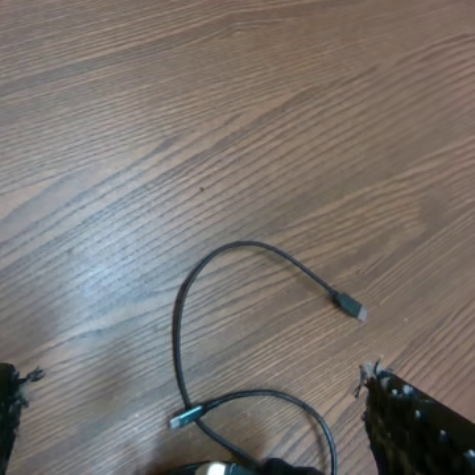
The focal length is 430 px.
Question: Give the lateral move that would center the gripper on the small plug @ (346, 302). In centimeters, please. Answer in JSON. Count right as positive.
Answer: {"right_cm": 14.2}

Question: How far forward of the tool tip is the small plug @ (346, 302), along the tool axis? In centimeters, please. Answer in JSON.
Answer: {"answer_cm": 27.4}

